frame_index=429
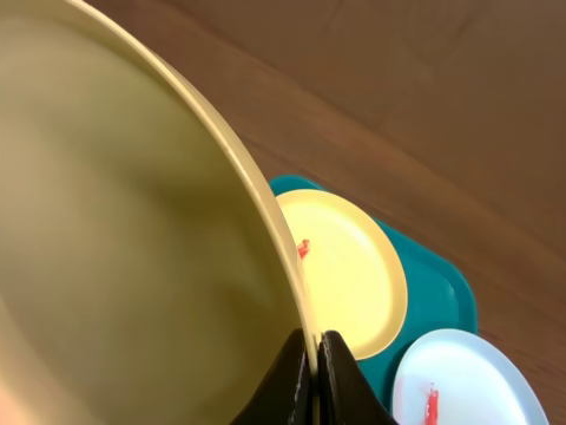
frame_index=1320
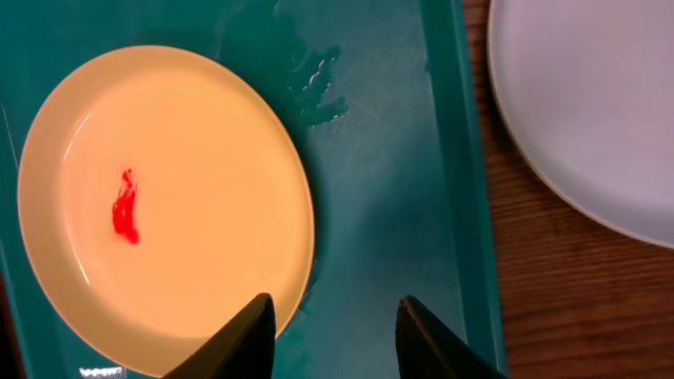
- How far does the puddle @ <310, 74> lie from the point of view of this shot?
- Approx. 18.3cm
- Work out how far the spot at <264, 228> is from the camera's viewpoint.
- Approx. 19.4cm
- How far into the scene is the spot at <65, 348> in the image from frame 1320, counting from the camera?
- Approx. 23.6cm
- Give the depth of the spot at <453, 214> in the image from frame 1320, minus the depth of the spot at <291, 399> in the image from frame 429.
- 11.3cm
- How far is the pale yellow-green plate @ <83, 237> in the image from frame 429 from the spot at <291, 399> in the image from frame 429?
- Approx. 8.6cm
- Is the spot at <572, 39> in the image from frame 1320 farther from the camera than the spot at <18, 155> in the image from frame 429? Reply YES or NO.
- YES
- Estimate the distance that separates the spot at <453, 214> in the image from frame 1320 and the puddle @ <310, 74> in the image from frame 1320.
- Approx. 10.5cm
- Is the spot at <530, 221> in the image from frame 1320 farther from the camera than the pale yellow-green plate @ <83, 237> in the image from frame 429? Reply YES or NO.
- YES
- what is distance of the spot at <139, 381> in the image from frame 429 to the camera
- Approx. 12.5cm
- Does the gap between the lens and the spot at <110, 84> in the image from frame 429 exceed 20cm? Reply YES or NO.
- NO
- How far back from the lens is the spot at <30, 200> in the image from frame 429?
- Approx. 12.0cm
